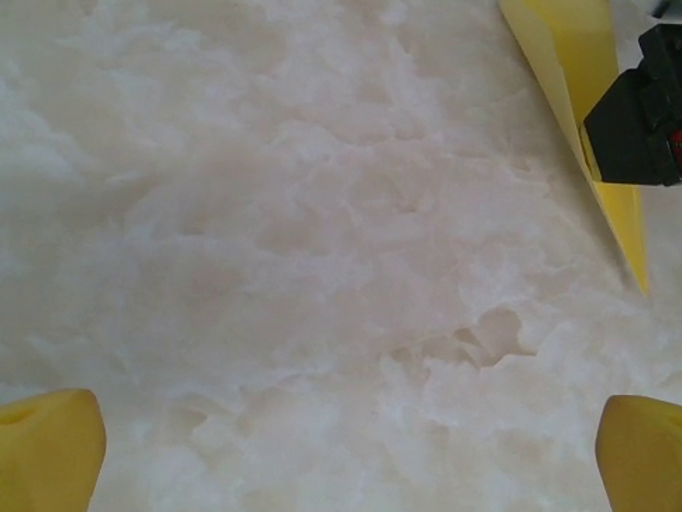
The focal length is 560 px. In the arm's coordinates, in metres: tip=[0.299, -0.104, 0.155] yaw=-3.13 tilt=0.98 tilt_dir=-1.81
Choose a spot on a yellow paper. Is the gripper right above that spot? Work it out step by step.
Yellow paper: at (560, 20)
Spot straight below the gripper: (219, 468)
Gap right in the image ~ 0.185 m
Gap up in the image ~ 0.270 m
Image right, in the arm's axes = (cos(yaw), sin(yaw)) = (cos(-3.13), sin(-3.13)) = (-1.000, -0.012)
Image up, in the arm's axes = (-sin(yaw), cos(yaw)) = (0.012, -1.000)
Move = gap right * image right + gap up * image up = 0.185 * (-1.000, -0.012) + 0.270 * (0.012, -1.000) = (-0.182, -0.272) m
Goal = tip + move = (0.299, -0.104) + (-0.182, -0.272) = (0.117, -0.376) m
Distance to move = sqrt((-0.182)**2 + (-0.272)**2) = 0.327 m
Lined up (within 0.02 m)? 0.327 >= 0.02, so no
